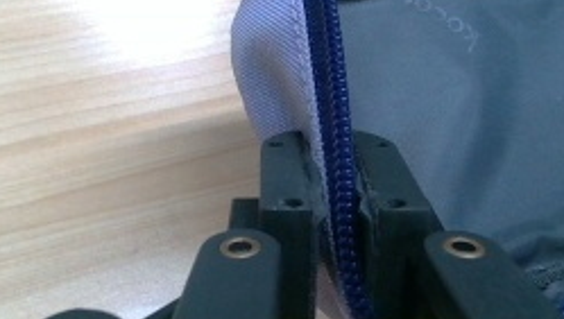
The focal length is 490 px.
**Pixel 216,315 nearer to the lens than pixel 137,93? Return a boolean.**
True

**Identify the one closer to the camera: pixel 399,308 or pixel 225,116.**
Pixel 399,308

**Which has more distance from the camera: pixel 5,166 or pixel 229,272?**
Pixel 5,166

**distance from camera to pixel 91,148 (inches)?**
9.8 inches

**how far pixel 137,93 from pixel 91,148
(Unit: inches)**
1.7 inches

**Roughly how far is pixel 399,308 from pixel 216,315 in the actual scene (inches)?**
1.5 inches

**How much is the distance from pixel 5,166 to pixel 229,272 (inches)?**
8.2 inches

